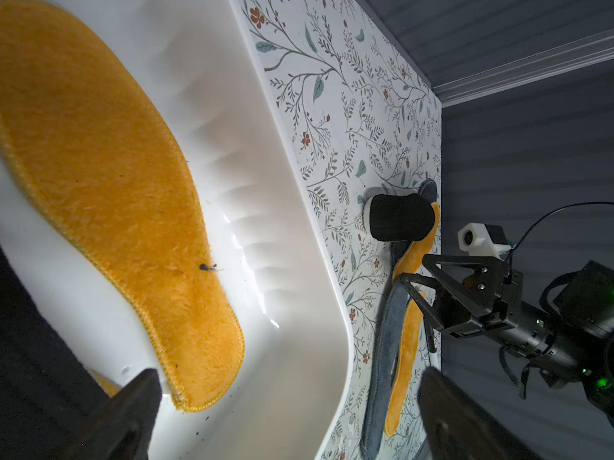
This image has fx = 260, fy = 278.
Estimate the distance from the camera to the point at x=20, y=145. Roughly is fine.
0.11 metres
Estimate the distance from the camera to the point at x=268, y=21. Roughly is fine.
0.24 metres
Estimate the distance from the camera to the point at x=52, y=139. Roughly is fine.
0.12 metres
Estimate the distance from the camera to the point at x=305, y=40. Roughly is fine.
0.28 metres
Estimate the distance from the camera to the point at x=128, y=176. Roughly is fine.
0.14 metres
